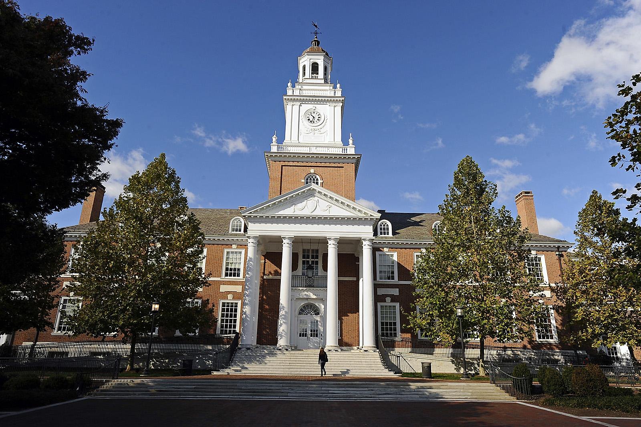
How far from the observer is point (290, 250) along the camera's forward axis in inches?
1121

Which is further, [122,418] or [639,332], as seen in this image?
[639,332]

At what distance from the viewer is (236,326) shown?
30625 mm

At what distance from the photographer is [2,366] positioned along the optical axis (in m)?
24.4

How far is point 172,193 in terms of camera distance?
25.6 metres

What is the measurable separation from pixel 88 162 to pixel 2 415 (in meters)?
8.12

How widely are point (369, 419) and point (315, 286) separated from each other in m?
18.0

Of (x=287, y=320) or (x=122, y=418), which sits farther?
(x=287, y=320)

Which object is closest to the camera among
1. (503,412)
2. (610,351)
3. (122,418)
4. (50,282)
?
(122,418)

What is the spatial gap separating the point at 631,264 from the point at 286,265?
20.8 metres

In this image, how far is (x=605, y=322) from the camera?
23906mm

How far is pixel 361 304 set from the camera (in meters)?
29.2

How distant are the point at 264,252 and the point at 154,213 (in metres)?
9.51

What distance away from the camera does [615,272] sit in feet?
46.9

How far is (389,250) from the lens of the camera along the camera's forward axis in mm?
32906

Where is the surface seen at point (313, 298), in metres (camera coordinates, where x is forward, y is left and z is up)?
(30.34, 0.55, -6.32)

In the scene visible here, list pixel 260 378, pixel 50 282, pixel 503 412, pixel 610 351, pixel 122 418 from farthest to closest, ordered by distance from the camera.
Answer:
pixel 610 351 > pixel 50 282 > pixel 260 378 > pixel 503 412 > pixel 122 418

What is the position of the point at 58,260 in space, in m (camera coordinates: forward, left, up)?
(24.47, 15.65, -2.82)

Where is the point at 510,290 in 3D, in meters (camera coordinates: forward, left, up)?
(23.42, -10.88, -4.39)

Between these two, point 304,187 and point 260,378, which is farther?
point 304,187

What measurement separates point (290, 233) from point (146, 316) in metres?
10.6

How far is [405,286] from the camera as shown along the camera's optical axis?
31688mm

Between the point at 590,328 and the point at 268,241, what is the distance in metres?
21.7
